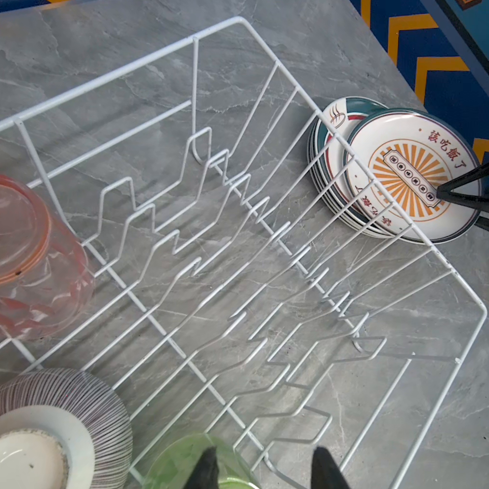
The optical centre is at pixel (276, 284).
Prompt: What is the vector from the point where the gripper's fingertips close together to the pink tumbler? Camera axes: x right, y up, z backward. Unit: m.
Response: [-0.138, 0.063, -0.079]

